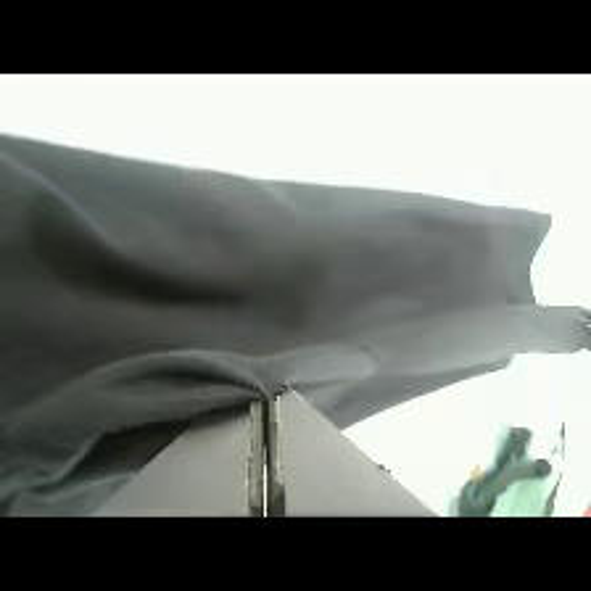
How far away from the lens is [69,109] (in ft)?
0.737

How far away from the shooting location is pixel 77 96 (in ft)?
0.740

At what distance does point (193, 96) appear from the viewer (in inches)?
10.37

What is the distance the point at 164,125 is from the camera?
25.6cm

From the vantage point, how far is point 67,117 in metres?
0.225

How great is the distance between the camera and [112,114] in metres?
0.237

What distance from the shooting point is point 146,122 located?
249 millimetres
